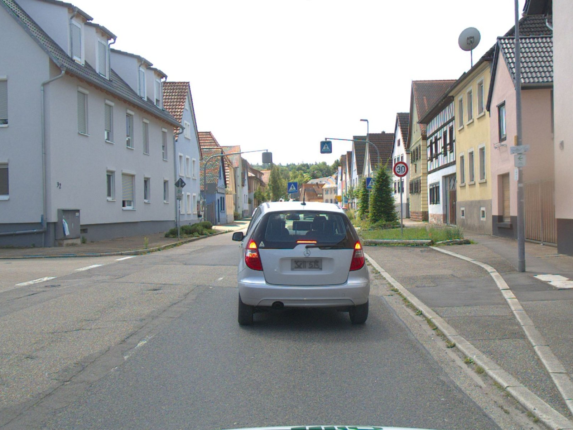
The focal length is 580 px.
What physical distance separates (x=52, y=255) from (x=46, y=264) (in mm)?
2592

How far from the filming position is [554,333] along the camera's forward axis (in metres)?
6.53

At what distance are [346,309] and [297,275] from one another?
2.97 feet

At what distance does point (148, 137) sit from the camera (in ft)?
108

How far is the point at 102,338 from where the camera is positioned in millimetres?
6776

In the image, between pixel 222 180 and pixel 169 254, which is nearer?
pixel 169 254

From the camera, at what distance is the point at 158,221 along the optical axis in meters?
34.4

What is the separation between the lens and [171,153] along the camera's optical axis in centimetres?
3706

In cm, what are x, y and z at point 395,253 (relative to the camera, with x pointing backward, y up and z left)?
(-1817, -117, -344)

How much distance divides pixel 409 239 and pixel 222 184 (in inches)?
1446

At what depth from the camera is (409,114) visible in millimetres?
50983

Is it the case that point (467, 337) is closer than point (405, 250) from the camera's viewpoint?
Yes

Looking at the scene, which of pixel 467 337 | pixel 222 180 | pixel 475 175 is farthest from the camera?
pixel 222 180

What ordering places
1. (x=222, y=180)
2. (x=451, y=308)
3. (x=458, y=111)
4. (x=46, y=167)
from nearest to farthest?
(x=451, y=308) → (x=46, y=167) → (x=458, y=111) → (x=222, y=180)

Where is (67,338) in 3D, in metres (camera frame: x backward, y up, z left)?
(-6.88, -1.38, 2.56)

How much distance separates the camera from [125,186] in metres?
29.2

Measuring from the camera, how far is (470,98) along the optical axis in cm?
2859

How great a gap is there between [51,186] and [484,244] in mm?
15731

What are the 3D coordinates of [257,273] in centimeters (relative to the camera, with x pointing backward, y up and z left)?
(-730, -70, 37)

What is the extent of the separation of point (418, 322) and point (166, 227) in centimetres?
2950

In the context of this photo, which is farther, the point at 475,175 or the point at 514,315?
the point at 475,175

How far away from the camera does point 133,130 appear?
30284 mm

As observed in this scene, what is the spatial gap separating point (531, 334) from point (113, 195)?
23837mm
